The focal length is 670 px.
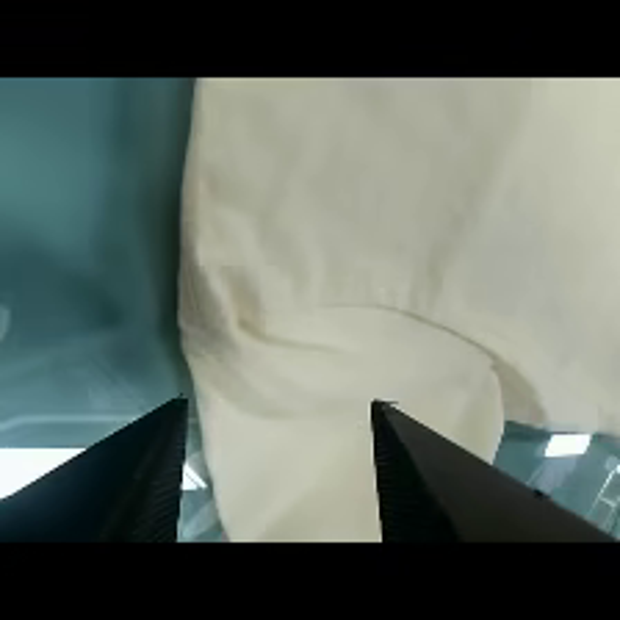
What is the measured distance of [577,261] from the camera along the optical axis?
1.169 ft

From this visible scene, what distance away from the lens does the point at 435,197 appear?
0.25m

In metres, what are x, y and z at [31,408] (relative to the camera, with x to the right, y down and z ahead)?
(-0.065, 0.022, 0.168)

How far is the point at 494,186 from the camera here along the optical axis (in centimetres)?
27.2

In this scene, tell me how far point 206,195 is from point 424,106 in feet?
0.29

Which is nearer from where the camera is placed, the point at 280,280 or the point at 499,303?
the point at 280,280

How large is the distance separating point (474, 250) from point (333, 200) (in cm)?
9.4

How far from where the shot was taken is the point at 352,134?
0.21 meters

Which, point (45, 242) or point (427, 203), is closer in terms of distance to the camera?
point (45, 242)

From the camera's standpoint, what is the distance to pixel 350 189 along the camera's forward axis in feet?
0.71

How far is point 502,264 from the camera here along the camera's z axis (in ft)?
1.00

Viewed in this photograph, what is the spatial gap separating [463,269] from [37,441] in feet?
0.61

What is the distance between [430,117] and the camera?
0.746 feet

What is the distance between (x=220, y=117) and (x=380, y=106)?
61 mm

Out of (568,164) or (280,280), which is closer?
(280,280)

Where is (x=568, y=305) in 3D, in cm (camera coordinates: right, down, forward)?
(15.7, -0.8, 37.4)

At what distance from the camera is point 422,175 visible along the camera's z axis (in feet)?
0.78

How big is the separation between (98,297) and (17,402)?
0.107ft

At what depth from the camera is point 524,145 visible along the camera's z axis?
0.28 metres

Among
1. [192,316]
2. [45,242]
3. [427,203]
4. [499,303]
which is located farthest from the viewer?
[499,303]

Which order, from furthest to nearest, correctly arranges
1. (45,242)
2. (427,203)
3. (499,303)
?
(499,303) > (427,203) > (45,242)

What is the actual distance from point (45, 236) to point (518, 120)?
7.66 inches

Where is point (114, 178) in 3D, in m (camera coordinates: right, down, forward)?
(-0.041, -0.034, 0.157)
